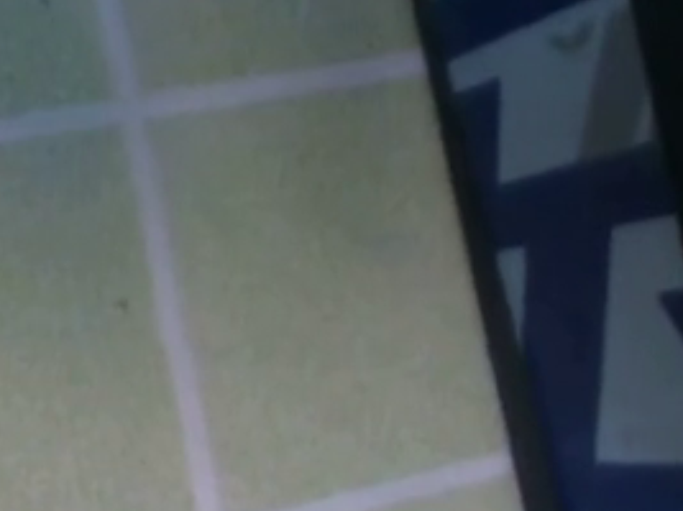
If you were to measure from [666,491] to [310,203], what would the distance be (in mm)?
50

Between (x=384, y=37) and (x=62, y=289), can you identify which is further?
(x=384, y=37)

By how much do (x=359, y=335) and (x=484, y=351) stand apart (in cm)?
1.7

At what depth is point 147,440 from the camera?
16.5 centimetres

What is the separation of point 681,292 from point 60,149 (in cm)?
6.5

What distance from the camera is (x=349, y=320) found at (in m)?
0.178

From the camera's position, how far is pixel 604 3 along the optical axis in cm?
16.1

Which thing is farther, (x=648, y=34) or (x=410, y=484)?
(x=410, y=484)

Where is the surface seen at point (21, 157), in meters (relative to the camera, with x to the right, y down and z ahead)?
(-0.034, -0.010, 0.162)

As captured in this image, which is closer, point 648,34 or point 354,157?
point 648,34

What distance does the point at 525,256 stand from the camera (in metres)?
0.178

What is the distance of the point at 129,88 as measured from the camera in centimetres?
16.9

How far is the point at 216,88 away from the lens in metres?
0.174

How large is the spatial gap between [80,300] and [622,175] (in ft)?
0.188

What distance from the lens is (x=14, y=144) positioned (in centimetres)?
16.2

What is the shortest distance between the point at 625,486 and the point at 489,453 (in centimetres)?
2.0

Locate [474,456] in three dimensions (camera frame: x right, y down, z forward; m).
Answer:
(0.016, 0.024, 0.183)

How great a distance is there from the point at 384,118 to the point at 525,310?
28 millimetres

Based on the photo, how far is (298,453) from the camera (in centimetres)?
17.3

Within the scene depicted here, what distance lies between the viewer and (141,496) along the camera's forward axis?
0.536 feet

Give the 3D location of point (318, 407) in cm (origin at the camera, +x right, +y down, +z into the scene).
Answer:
(-0.2, 1.7, 17.5)
